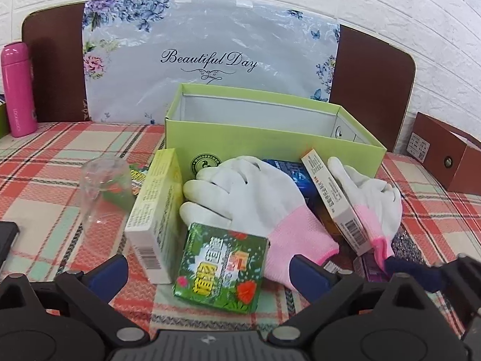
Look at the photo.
open gripper how much for the green floral packet? Use metres. 0.063 meters
For this photo, is the checked counter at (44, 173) or the yellow carton closer to the camera? the yellow carton
Quick one: the green floral packet or the open lime-green box, which is farther out from the camera? the open lime-green box
What is the true 3D distance from the green floral packet at (221, 268) to the checked counter? Use metres. 0.290 meters
